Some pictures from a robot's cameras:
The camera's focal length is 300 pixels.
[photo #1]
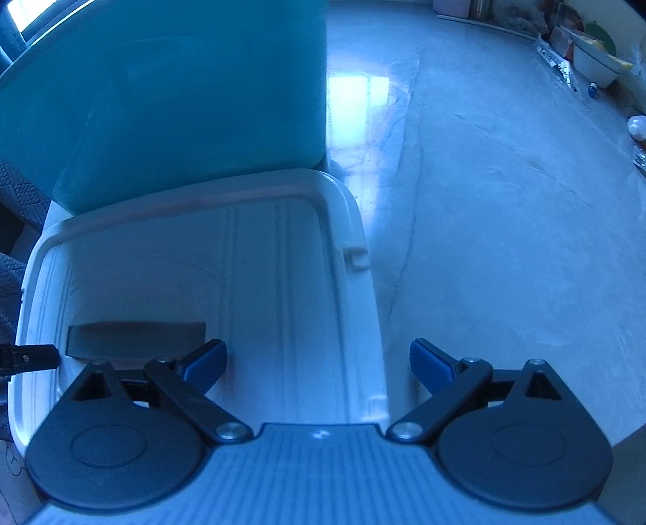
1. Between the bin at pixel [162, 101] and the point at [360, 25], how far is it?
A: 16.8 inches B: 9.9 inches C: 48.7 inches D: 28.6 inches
A
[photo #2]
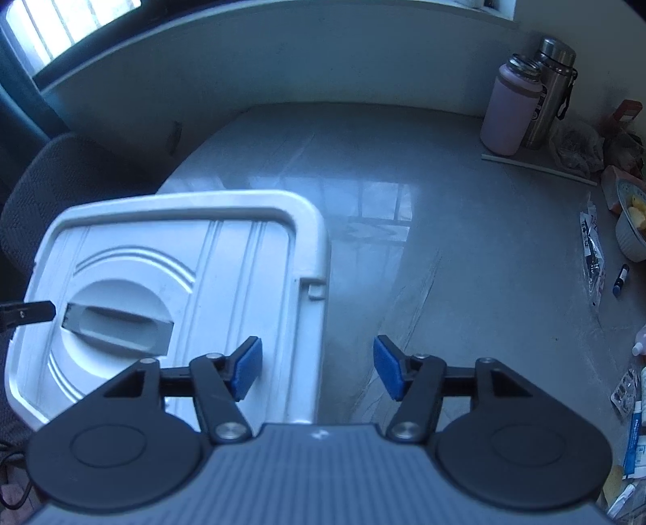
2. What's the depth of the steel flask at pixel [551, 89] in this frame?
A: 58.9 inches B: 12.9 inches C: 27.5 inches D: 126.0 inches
B
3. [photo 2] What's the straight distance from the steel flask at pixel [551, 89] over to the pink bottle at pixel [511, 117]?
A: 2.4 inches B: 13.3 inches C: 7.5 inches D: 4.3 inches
D
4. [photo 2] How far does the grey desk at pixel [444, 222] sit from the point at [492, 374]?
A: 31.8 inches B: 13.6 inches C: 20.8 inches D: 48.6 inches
B
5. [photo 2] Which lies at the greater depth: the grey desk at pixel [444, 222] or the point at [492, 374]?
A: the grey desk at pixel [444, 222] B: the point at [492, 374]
A
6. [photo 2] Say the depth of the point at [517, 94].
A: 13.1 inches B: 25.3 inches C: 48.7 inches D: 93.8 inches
A
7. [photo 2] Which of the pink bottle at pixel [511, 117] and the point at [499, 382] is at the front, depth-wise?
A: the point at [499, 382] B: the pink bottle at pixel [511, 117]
A
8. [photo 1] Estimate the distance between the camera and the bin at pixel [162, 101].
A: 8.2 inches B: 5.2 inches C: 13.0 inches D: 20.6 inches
B
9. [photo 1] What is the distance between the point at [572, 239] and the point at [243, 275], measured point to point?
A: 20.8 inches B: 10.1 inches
B
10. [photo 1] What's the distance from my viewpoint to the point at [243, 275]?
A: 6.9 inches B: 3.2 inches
A
